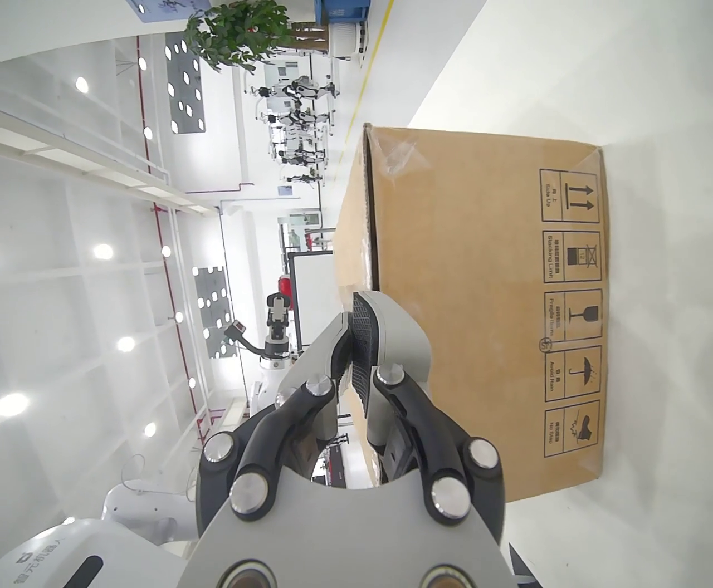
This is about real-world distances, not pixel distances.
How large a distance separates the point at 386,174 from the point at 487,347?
0.120 m

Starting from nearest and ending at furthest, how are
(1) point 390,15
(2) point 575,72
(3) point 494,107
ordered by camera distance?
(2) point 575,72, (3) point 494,107, (1) point 390,15

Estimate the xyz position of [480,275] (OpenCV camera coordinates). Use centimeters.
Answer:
(8.1, -1.2, 16.9)

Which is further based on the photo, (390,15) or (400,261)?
(390,15)

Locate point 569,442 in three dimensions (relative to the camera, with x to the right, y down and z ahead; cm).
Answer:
(15.1, 10.2, 18.3)

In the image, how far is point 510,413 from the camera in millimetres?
175

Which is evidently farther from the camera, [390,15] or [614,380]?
[390,15]

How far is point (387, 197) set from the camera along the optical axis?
5.42 inches

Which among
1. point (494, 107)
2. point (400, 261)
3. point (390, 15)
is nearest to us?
point (400, 261)

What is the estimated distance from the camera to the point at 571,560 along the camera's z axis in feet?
0.707

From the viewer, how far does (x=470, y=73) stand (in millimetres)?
312

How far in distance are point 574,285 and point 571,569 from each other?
247mm

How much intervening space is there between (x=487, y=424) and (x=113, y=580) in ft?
1.617

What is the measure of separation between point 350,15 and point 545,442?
3.835 m

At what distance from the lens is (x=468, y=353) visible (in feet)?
0.511

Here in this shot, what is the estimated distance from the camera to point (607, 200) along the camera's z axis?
178 mm

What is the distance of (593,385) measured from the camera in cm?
18.3

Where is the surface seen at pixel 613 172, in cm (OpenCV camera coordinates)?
(17.8, -8.4, 17.1)

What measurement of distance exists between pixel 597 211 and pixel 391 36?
2830 mm

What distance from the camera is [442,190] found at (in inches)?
6.28

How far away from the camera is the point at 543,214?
0.173 meters

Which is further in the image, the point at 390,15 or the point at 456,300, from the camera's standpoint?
the point at 390,15

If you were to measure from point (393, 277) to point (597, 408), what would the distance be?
0.183 meters
